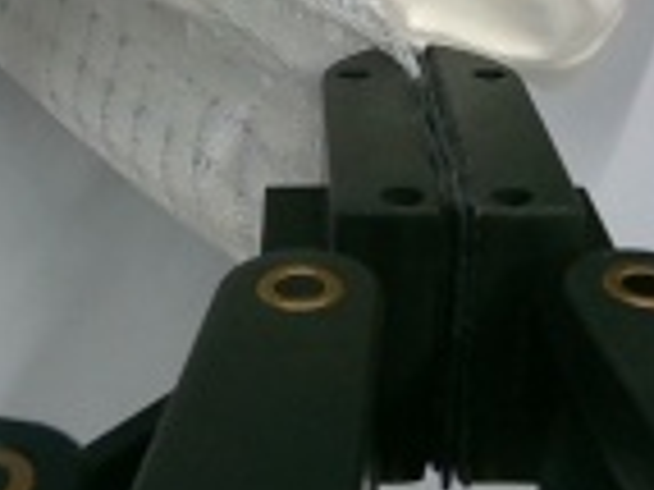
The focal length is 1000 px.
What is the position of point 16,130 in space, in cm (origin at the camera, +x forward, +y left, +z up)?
(16.9, 5.3, 2.0)

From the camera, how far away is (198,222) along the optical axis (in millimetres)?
151

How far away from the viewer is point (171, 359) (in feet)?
0.522

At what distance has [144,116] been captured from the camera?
14.2 cm

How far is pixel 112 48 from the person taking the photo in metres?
0.139

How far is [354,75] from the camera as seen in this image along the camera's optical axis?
0.117 metres

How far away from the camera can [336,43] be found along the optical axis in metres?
0.127

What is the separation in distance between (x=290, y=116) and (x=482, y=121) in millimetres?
39

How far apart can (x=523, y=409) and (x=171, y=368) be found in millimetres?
81

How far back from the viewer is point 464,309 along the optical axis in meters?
0.087

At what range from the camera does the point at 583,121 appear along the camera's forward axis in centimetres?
19.4

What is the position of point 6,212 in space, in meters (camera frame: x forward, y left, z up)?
(0.163, 0.052, 0.005)

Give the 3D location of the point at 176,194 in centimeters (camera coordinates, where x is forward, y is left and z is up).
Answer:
(14.7, 2.2, 0.8)

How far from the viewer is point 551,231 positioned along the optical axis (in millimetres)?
85
